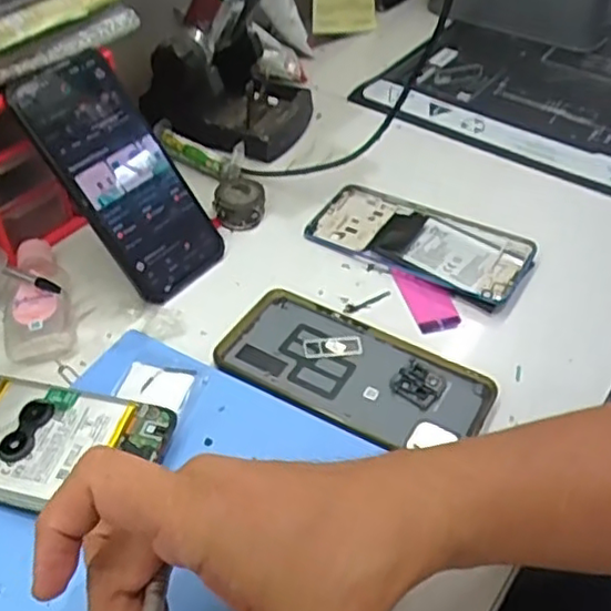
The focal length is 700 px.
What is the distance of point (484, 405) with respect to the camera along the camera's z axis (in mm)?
420

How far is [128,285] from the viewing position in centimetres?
48.4

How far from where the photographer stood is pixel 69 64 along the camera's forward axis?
473mm

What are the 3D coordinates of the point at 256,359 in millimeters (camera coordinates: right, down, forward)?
(-31, 35, 445)

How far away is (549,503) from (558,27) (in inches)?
26.42

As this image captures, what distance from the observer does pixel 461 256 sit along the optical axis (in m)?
0.513

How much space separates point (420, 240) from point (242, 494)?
0.325m

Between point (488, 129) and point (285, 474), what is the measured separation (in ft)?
1.586

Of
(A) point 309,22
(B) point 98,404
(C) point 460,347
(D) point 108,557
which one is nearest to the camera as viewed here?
(D) point 108,557

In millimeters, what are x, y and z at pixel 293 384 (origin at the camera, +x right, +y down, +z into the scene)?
(-7, 49, 431)

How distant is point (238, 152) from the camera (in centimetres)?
59.0

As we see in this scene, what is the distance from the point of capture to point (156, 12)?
2.192ft

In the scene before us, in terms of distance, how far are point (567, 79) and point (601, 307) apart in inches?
14.14

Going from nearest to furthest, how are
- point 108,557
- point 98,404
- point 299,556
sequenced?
point 299,556, point 108,557, point 98,404

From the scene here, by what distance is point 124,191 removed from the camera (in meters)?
0.482

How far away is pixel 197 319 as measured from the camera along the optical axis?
18.93 inches

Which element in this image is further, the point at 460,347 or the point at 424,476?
the point at 460,347

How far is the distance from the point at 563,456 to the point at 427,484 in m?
0.067

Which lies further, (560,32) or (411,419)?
(560,32)

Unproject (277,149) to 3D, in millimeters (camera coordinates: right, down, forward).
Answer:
(-24, -136, 609)

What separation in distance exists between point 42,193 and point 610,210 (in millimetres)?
445

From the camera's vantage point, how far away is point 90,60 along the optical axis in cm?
48.2
